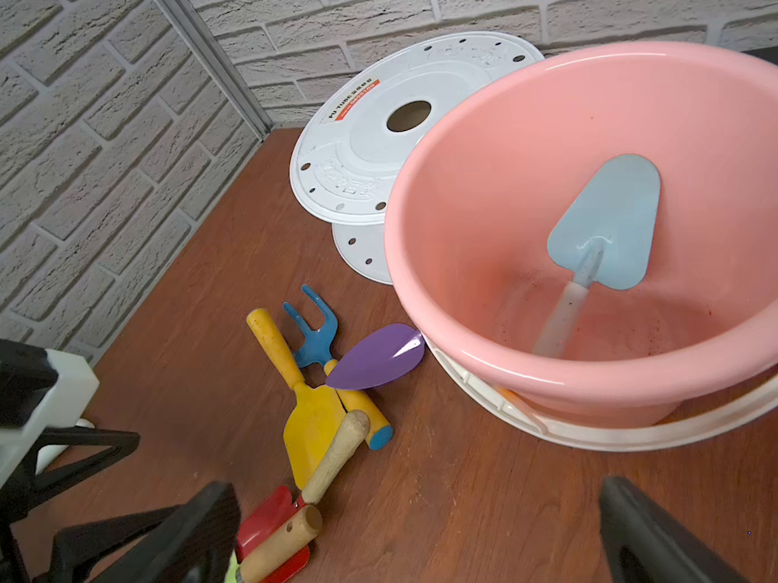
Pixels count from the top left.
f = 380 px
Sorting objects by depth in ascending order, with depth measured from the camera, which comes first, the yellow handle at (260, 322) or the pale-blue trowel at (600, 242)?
the pale-blue trowel
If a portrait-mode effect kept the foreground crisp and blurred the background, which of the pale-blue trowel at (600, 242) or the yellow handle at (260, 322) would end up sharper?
the pale-blue trowel
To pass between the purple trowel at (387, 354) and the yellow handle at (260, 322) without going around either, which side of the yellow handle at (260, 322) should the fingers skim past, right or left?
right
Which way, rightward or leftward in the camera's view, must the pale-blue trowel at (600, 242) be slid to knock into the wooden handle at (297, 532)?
leftward
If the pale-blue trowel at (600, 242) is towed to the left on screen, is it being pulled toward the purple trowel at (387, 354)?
yes
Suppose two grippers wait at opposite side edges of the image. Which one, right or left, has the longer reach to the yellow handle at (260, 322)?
right
